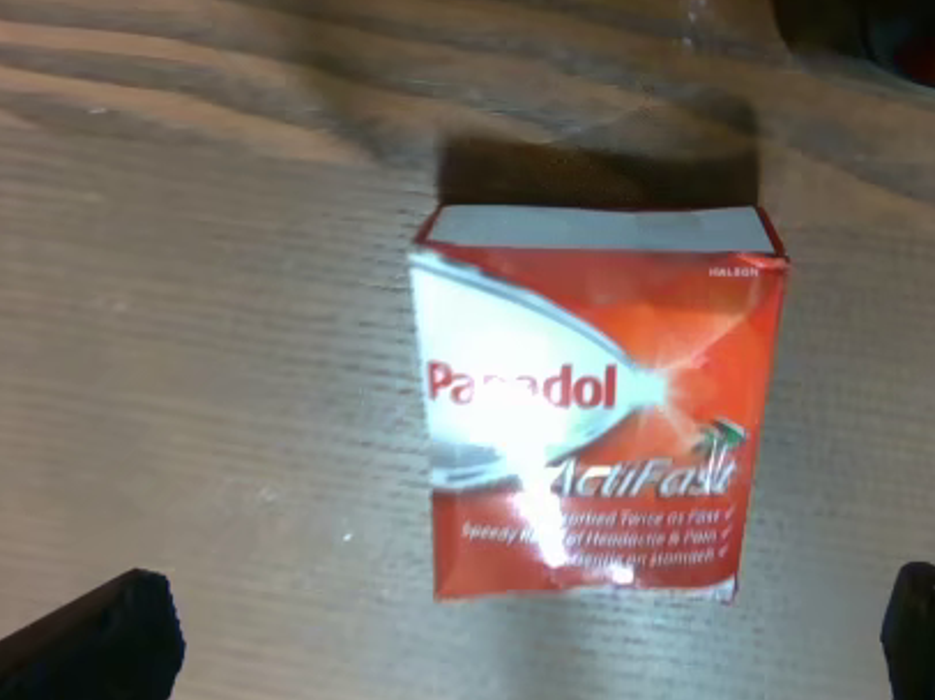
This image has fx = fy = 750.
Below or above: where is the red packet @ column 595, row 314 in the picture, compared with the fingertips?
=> In the picture, the red packet @ column 595, row 314 is above the fingertips.
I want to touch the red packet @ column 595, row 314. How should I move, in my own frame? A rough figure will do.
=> Roughly 2 centimeters right, 2 centimeters up and 6 centimeters forward.
